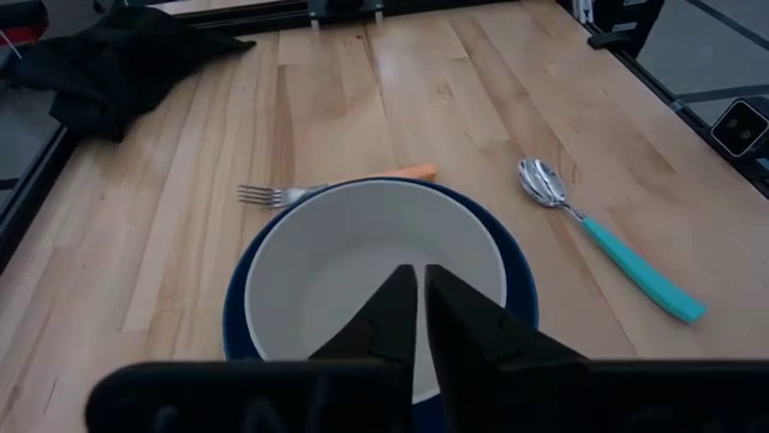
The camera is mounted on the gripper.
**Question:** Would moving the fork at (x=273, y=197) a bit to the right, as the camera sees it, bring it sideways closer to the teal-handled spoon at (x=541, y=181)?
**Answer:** yes

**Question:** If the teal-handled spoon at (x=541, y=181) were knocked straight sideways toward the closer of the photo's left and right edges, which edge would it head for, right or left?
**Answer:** right

